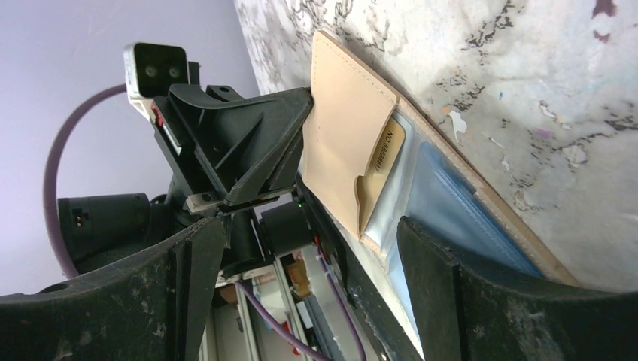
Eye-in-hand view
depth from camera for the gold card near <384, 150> Around 5.6 inches.
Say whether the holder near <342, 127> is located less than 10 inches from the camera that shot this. yes
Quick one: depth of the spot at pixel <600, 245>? 2.7 inches from the camera.
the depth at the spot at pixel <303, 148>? Depth: 8.4 inches.
